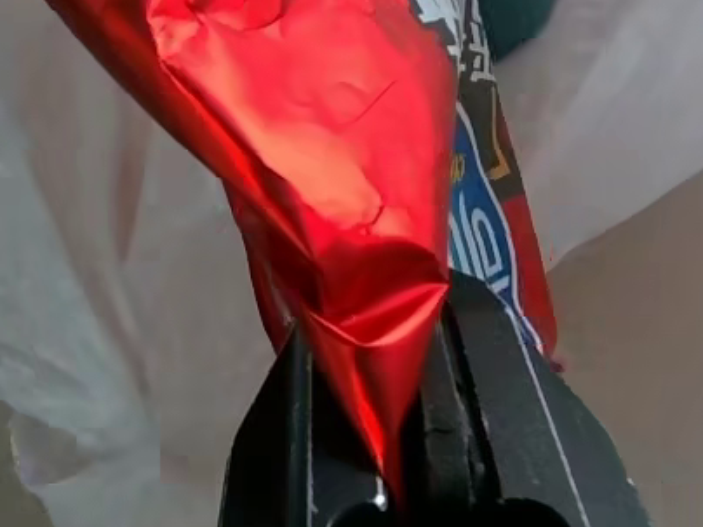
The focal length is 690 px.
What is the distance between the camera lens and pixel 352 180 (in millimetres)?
62

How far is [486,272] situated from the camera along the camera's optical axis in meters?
0.114

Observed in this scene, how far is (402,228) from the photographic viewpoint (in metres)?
0.063

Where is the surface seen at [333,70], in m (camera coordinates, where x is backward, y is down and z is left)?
(-0.068, -0.019, 0.002)

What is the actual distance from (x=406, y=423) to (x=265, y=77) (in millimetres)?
35

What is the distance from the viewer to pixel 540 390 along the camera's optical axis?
67 millimetres

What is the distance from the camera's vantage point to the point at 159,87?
0.187 ft

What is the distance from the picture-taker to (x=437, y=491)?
61 mm

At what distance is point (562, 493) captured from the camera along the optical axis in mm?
59

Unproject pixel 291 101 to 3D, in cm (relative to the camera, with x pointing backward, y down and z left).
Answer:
(-6.3, -1.5, 0.6)

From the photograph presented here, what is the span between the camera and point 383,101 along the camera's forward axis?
6.9 centimetres

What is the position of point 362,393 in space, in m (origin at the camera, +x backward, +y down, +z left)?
(-0.062, 0.012, -0.001)

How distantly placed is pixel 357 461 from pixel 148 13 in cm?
4.3

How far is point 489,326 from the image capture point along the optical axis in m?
0.073

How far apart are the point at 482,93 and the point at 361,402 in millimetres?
89
